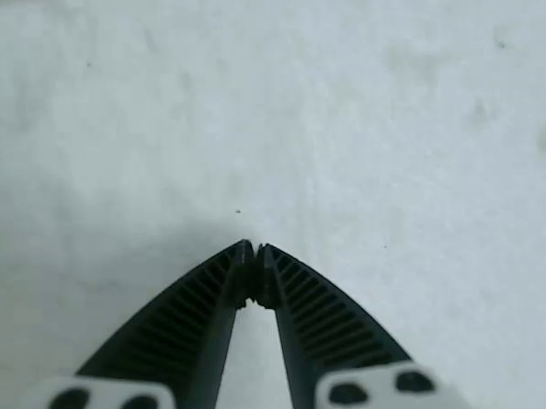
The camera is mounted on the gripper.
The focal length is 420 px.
Quick sanity check: point (156,26) more than 7 cm out from the camera?
yes

Of point (533,272) and point (103,122), which sits deeper in the scene?
point (533,272)

How far are point (426,292) and point (84,79) from each other?
12.9 cm

